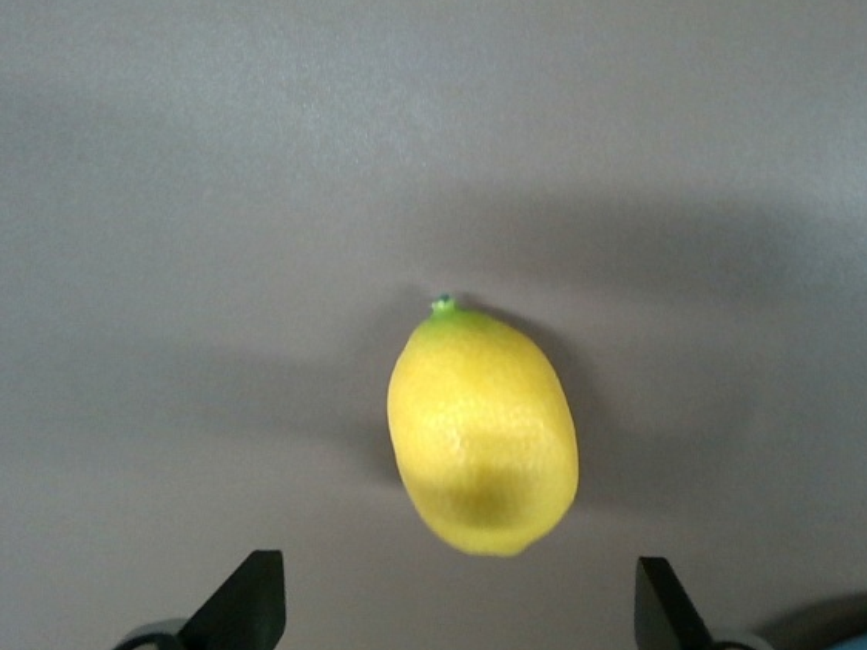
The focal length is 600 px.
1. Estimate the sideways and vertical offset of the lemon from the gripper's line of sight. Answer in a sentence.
The horizontal and vertical correction to target the lemon is 0.2in right and 1.6in up.
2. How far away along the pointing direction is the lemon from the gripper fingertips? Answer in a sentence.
Counting only the direction the gripper points, the lemon is ahead of the jaw tips by 0.8in.
